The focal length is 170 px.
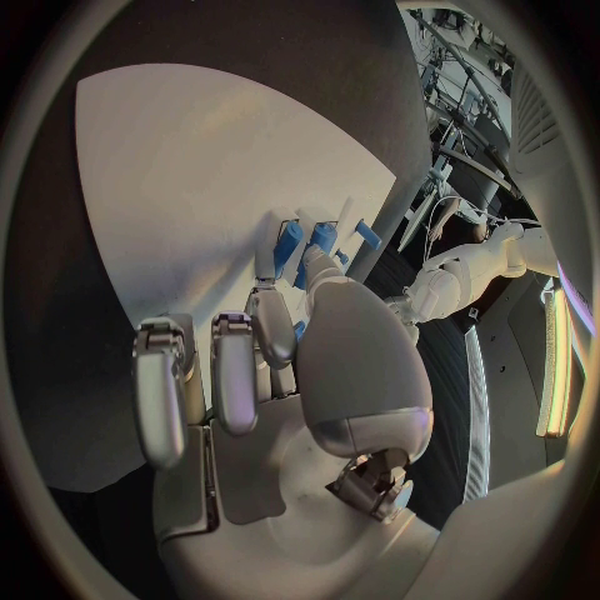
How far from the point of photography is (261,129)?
0.077 m

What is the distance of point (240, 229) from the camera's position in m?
0.111

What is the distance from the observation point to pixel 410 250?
1971mm

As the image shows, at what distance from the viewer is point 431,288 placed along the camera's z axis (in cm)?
27.9

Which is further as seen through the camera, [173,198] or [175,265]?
[175,265]

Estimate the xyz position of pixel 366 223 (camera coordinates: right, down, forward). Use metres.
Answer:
(0.126, -0.108, 0.274)

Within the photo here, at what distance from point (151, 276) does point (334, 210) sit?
0.180m

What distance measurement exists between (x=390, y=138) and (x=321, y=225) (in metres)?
0.166

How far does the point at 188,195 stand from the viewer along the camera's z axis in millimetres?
72

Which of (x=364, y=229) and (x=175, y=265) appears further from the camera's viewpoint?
(x=364, y=229)

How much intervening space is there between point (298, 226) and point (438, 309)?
341mm

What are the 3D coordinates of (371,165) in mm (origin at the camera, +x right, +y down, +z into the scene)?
(97, -138, 179)

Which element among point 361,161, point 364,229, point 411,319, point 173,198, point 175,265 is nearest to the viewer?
point 173,198

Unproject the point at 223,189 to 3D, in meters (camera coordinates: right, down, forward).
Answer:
(-0.042, -0.051, 0.085)

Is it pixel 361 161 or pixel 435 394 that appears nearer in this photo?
pixel 361 161

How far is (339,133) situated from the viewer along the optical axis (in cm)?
11.5

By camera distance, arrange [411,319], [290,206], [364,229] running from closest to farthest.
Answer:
[290,206]
[364,229]
[411,319]

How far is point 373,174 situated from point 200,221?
0.218m

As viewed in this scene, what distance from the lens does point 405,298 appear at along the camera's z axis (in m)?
0.338

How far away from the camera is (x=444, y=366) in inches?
50.96

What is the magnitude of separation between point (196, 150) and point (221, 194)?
26 millimetres

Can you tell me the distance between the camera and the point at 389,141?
174 mm

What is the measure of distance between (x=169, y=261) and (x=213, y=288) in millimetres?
43
